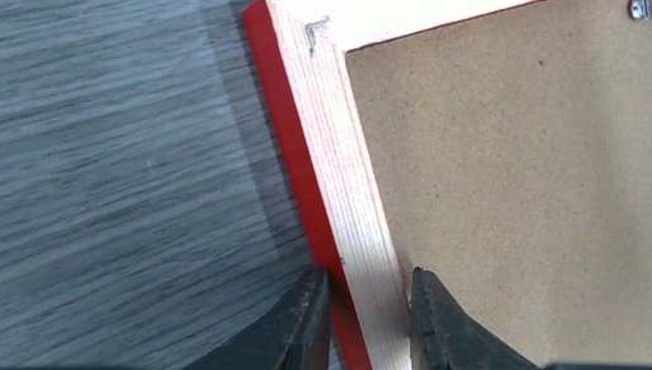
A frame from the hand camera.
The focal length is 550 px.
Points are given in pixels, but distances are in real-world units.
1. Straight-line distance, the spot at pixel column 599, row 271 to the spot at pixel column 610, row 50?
Close to 7 cm.
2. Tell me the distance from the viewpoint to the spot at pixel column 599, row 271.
Close to 18 cm.
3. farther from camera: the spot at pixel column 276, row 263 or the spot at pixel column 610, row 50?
I think the spot at pixel column 610, row 50.
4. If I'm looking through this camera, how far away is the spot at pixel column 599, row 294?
18 cm from the camera.
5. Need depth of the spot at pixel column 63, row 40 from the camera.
Its depth is about 12 cm.
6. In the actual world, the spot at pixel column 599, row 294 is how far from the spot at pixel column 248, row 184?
The distance is about 13 cm.
